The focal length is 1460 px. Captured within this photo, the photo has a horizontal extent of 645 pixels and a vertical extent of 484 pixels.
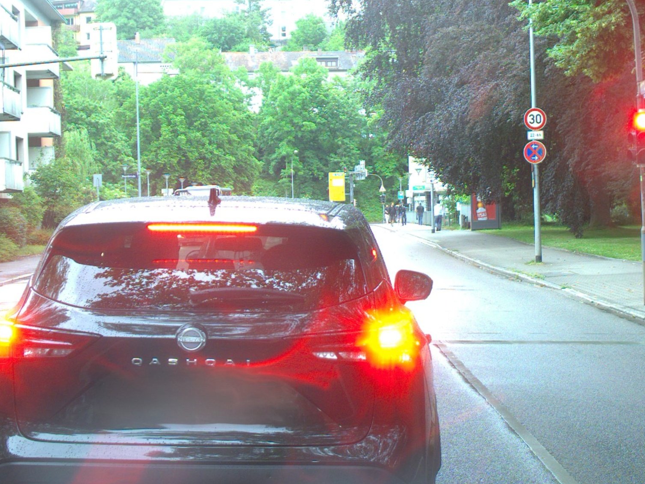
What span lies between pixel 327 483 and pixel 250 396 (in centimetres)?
40

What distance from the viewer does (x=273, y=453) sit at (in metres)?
5.17

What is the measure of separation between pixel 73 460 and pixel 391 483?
112 cm

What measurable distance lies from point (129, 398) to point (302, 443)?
0.62 meters

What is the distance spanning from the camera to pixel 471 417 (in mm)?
11206

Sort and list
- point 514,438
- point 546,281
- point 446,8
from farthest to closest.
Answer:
point 446,8
point 546,281
point 514,438

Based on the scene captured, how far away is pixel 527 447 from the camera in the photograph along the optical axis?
9.83 m

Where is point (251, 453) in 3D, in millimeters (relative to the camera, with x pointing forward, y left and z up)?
(5147, 249, -737)

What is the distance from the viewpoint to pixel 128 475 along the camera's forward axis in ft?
16.7

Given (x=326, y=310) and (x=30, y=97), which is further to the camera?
(x=30, y=97)

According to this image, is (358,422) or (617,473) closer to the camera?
(358,422)

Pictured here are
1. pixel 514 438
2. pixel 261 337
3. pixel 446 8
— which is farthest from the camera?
pixel 446 8

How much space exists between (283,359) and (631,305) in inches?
773

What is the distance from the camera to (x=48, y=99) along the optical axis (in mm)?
67682

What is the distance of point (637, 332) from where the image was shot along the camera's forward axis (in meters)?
19.5

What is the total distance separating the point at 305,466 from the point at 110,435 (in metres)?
0.72

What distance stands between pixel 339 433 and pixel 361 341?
1.08 feet

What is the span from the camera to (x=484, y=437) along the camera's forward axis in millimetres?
10256

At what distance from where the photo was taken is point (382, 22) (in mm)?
64612

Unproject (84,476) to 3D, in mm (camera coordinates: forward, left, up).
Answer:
(5160, 838, -820)

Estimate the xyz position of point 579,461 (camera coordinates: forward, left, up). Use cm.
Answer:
(935, -164, -140)

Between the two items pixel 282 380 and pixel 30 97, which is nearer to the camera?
pixel 282 380

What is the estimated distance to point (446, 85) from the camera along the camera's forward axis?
2300 inches
